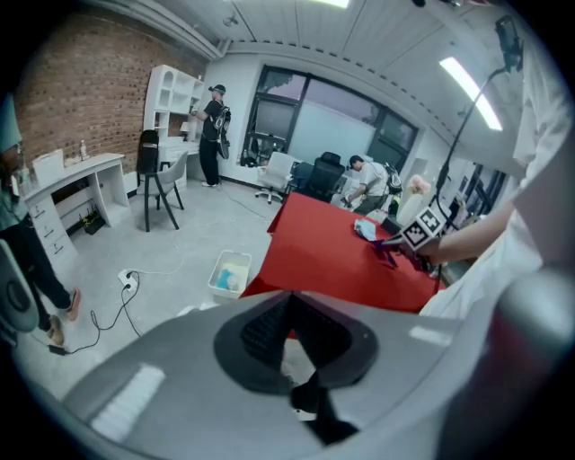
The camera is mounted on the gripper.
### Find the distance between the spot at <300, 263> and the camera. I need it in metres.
0.32 meters

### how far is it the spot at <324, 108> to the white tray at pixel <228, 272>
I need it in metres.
3.25 meters

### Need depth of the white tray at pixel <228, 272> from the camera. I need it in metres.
1.02 meters

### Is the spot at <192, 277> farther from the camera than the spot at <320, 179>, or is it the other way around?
The spot at <320, 179>

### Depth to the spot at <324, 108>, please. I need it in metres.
2.22 meters

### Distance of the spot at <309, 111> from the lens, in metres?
2.28 meters

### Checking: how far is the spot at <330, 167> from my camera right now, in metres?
2.03 meters

